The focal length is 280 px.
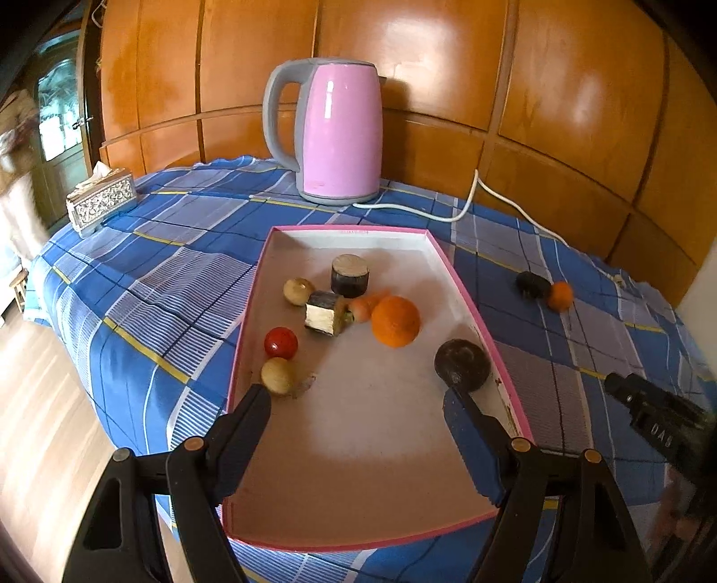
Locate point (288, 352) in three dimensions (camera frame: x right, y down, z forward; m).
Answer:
(-0.049, 0.029, 0.194)

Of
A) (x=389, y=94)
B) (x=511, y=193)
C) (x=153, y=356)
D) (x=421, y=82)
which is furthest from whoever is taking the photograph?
(x=511, y=193)

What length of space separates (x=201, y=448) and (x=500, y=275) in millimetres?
367

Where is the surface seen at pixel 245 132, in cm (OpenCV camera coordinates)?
(-29.0, -47.1, 56.8)

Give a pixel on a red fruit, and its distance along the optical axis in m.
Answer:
(280, 342), 0.192 m

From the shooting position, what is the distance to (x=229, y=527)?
103 millimetres

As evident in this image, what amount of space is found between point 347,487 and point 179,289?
247 mm

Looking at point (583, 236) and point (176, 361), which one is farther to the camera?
point (583, 236)

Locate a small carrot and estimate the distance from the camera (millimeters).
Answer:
[365,306], 225 millimeters

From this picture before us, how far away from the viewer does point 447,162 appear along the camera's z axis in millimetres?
481

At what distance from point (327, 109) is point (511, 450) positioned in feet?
1.383

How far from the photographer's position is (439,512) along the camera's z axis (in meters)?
0.131

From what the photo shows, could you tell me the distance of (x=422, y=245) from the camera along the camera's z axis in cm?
32.1

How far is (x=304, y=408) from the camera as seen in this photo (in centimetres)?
17.8

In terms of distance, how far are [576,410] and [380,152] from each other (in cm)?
44.7

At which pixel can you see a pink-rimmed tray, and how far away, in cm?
(418,273), 29.7 cm

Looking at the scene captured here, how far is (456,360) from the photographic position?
187mm

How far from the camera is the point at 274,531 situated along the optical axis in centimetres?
11.7

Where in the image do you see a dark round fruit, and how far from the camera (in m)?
(463,365), 0.184 m

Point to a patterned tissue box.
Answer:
[101, 204]

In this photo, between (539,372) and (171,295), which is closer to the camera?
(539,372)

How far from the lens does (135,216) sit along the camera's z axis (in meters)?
0.403

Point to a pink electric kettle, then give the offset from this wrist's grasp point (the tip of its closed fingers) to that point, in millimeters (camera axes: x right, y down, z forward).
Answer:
(340,133), offset (-22, -294, 209)
